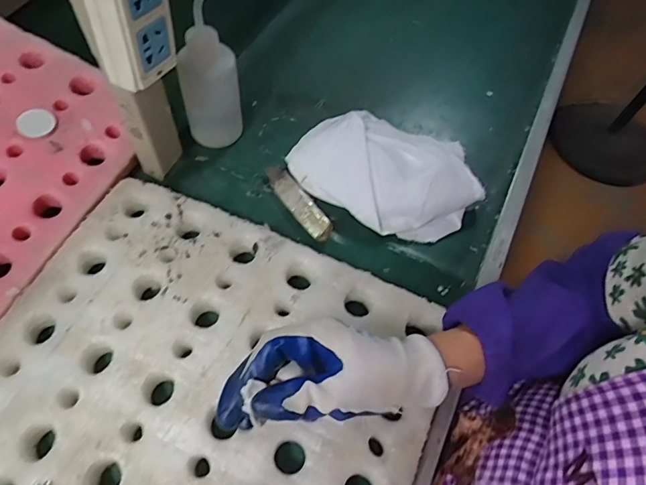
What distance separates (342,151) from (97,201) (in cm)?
25.9

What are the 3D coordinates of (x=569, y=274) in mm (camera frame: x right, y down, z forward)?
(212, 27, 385)

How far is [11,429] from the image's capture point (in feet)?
1.140

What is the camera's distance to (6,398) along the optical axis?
0.358m

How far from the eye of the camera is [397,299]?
1.395 feet

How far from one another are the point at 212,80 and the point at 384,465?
15.82 inches

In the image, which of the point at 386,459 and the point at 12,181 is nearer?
the point at 386,459

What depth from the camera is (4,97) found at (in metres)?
0.474

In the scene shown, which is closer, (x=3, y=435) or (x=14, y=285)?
(x=3, y=435)

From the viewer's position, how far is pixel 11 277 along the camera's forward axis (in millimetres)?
403

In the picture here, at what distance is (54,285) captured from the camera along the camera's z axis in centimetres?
40.6

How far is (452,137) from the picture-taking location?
0.578 m

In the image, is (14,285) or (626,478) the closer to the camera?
(626,478)

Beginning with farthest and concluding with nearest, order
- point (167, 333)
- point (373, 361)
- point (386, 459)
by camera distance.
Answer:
1. point (167, 333)
2. point (386, 459)
3. point (373, 361)

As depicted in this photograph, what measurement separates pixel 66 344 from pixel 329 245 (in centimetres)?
26.3

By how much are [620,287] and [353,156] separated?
27.9cm

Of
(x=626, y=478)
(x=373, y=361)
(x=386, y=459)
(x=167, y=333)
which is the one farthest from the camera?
(x=167, y=333)

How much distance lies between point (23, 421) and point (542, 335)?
413mm

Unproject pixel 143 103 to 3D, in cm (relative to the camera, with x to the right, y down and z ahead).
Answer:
(-16.6, -12.9, 41.6)

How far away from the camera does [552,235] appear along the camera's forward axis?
1712 mm

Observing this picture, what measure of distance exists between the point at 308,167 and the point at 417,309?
201mm

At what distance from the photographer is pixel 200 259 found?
0.428 meters

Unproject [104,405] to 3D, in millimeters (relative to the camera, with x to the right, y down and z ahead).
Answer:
(-175, 131, 359)
